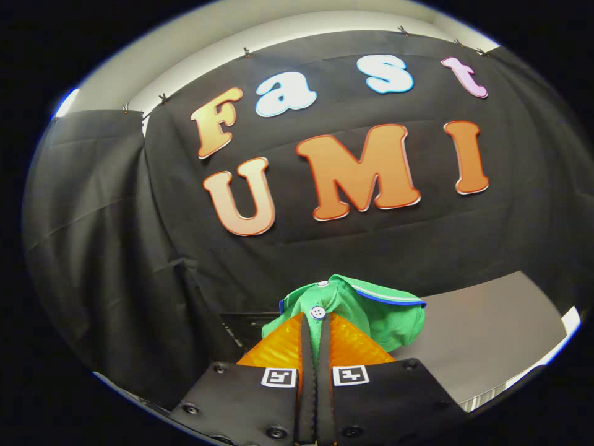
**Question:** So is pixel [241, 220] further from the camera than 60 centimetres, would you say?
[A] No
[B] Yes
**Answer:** [B]

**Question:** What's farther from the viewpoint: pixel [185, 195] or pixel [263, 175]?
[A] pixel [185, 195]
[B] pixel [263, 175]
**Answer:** [A]

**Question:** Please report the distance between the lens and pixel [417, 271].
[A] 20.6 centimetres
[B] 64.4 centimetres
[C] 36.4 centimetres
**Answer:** [B]

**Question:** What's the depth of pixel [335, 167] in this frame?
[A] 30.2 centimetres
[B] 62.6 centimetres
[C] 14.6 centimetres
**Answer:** [B]

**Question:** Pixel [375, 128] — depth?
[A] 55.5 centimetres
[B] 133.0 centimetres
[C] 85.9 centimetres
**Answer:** [A]

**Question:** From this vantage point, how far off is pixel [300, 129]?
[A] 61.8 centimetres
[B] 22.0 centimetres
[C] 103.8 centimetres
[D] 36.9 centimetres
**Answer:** [A]

